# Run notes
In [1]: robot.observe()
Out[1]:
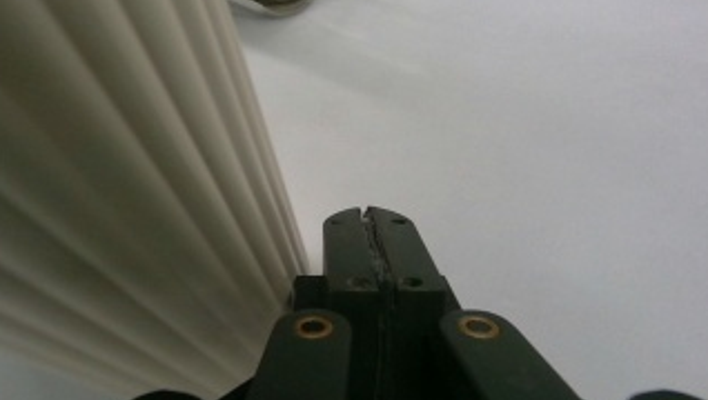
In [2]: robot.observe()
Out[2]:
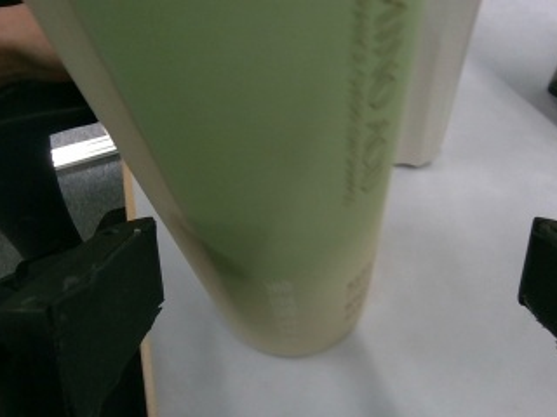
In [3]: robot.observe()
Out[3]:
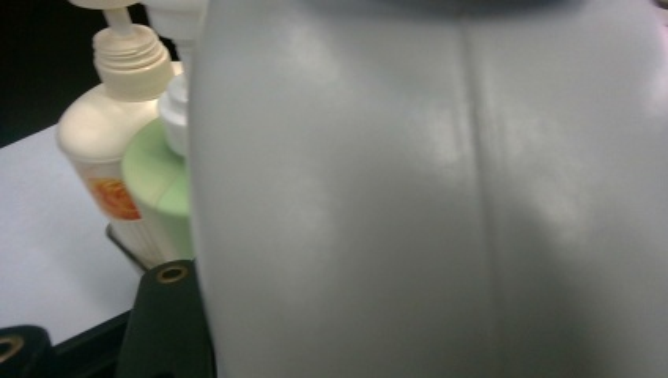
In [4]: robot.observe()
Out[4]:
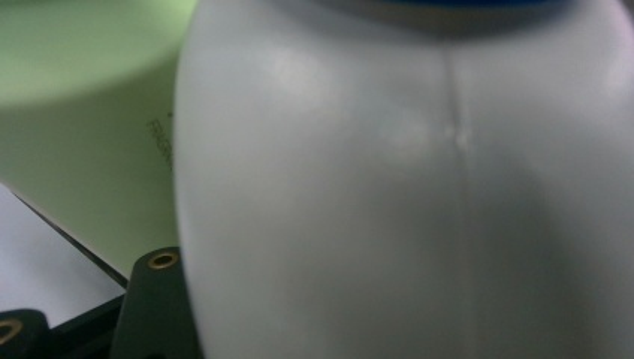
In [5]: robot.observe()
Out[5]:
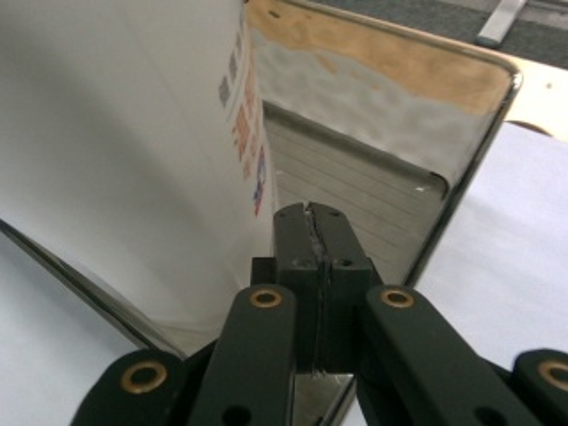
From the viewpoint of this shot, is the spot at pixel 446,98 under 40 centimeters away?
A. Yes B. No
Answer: A
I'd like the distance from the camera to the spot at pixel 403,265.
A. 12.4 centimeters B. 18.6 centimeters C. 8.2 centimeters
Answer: B
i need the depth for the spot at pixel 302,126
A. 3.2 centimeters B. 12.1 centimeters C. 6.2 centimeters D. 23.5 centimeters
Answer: D
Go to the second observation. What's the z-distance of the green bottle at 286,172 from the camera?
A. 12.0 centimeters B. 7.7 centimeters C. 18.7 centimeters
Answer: B
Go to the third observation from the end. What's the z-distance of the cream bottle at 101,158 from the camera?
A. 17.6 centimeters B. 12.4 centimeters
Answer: A
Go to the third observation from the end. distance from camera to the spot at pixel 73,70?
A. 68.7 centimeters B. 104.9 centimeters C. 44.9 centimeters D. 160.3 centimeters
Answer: C
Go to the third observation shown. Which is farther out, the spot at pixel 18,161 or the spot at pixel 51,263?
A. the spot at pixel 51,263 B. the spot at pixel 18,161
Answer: B
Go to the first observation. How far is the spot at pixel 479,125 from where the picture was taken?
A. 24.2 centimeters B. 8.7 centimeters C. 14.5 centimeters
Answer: C
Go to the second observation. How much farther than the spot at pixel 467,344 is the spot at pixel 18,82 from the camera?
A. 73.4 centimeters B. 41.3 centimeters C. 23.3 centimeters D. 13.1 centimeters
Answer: D
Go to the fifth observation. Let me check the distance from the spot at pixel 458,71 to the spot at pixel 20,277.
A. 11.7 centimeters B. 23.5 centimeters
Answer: B
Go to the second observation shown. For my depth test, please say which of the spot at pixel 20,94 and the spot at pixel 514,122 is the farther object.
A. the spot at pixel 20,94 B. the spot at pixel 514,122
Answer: A
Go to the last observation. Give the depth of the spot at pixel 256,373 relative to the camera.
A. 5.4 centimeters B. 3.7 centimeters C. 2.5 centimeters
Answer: A
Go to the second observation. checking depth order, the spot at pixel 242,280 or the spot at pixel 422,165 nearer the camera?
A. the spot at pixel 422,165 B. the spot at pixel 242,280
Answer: B
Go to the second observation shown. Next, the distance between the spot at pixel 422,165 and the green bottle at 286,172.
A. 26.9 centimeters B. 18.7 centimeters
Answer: B
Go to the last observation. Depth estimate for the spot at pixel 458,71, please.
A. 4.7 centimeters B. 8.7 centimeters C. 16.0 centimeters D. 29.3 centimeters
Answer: C
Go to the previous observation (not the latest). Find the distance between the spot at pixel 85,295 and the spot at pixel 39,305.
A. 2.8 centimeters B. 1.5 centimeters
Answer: A
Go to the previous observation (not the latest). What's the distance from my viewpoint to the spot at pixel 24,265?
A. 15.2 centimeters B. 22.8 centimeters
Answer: B
